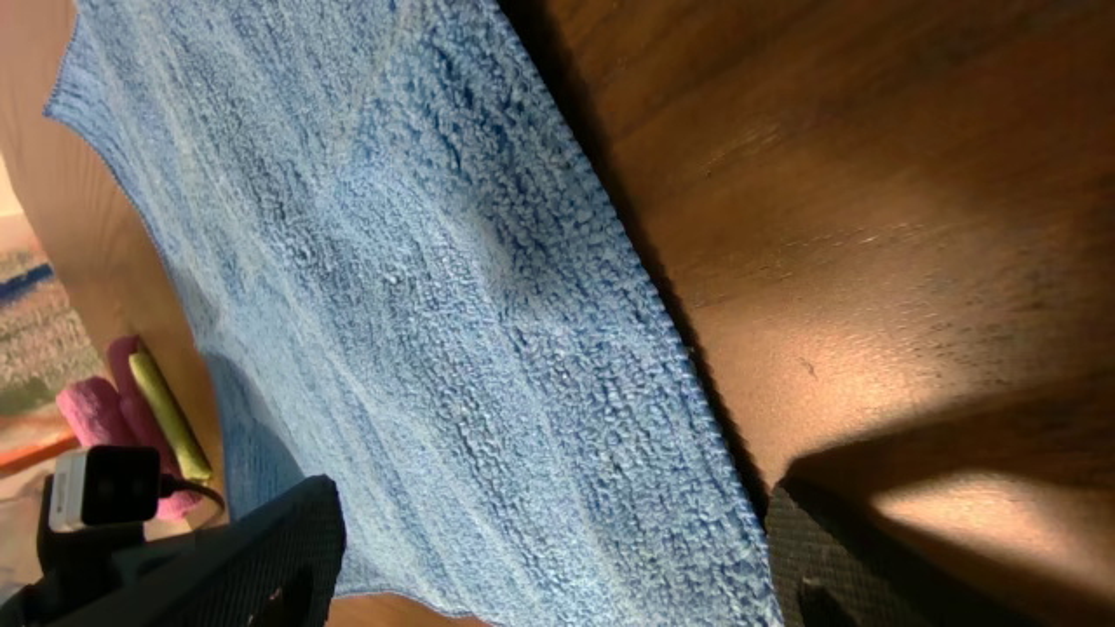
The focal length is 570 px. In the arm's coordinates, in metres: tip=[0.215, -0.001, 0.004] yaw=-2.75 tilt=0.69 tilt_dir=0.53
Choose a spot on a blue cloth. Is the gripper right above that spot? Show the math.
Blue cloth: pixel (436, 333)
Where the gripper would land: (625, 446)
Offset right in the picture ≈ -0.057 m
Offset up in the picture ≈ 0.003 m
Picture right, in the arm's axes = (cos(yaw), sin(yaw)) = (cos(-2.75), sin(-2.75)) = (-0.924, -0.382)
Picture up, in the arm's axes = (-sin(yaw), cos(yaw)) = (0.382, -0.924)
Move = offset right * picture right + offset up * picture up = -0.057 * (-0.924, -0.382) + 0.003 * (0.382, -0.924) = (0.054, 0.019) m
Goal = tip + move = (0.215, -0.001) + (0.054, 0.019) = (0.269, 0.018) m
Length of the move = sqrt(0.054^2 + 0.019^2) = 0.057 m
Lined up (within 0.02 m)? 0.057 >= 0.02, so no
